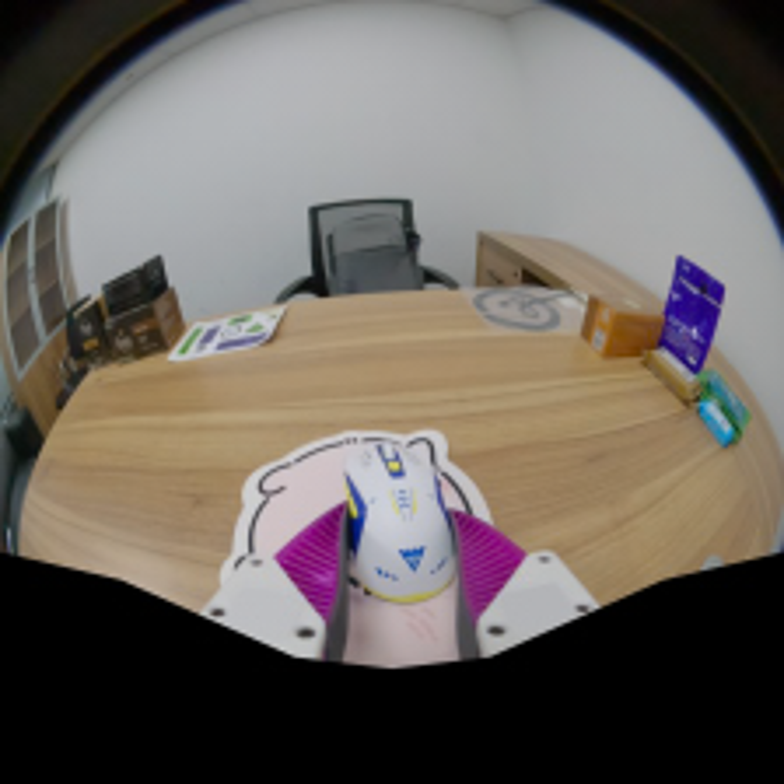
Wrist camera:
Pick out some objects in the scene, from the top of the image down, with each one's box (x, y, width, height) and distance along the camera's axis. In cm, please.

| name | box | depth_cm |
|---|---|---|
| black office chair | [276, 200, 182, 101] | 102.3 |
| wooden cabinet | [476, 231, 186, 81] | 100.2 |
| brown box | [581, 294, 84, 63] | 34.1 |
| white printed paper | [168, 304, 119, 56] | 45.6 |
| pink mouse pad | [220, 430, 270, 238] | 22.2 |

